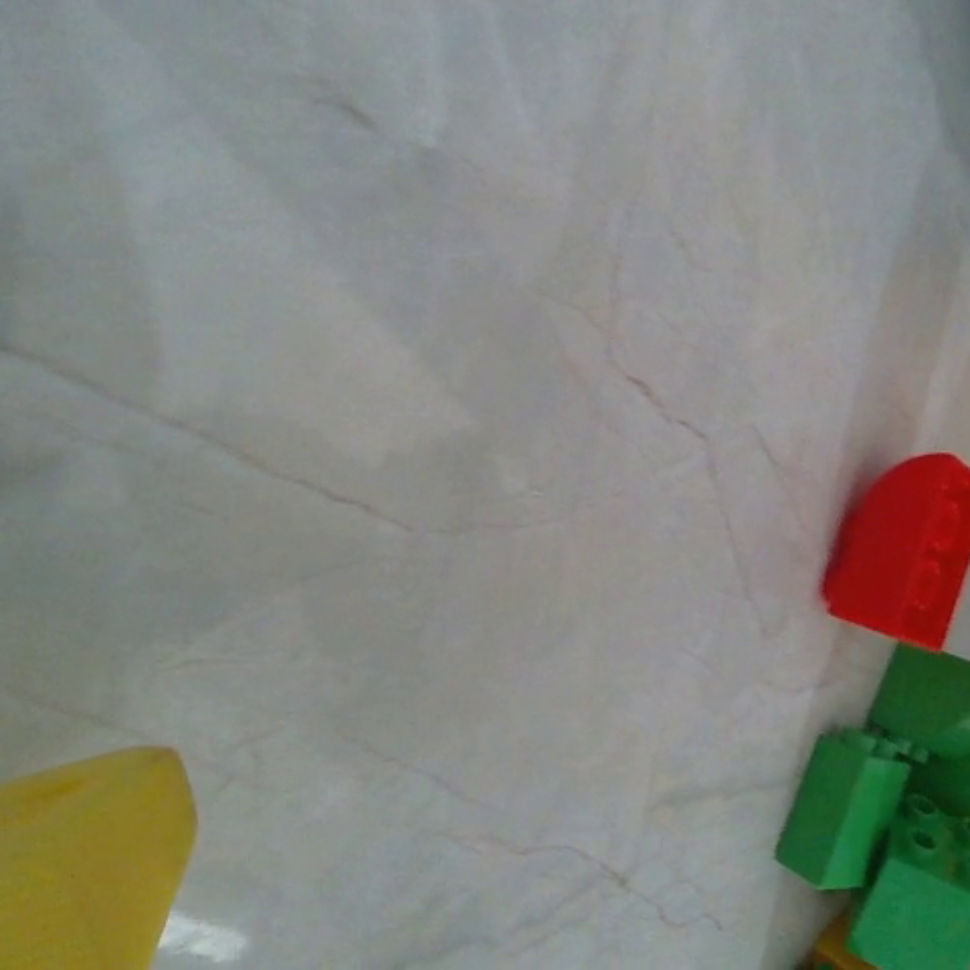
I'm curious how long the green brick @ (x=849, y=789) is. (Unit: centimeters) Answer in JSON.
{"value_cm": 4.4}
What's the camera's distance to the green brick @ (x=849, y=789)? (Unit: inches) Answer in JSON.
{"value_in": 8.5}
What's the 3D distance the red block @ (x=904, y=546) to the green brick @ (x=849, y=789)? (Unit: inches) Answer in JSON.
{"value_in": 2.8}
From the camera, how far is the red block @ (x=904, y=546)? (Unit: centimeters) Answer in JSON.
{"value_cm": 19.7}
